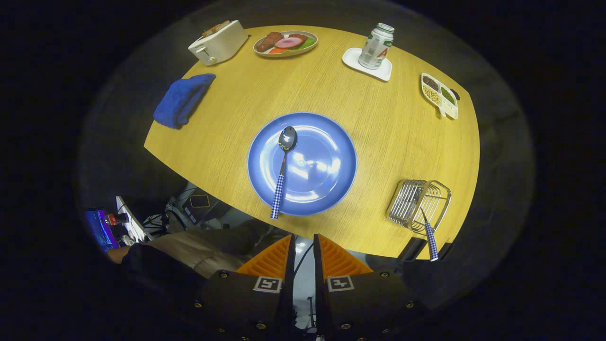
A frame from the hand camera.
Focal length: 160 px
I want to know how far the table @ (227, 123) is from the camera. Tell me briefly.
About 12.3 inches from the camera.

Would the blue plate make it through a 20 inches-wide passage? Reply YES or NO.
YES

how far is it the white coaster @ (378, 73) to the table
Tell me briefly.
Somewhere around 16.6 inches.

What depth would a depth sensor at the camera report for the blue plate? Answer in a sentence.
Its depth is about 11.6 inches.

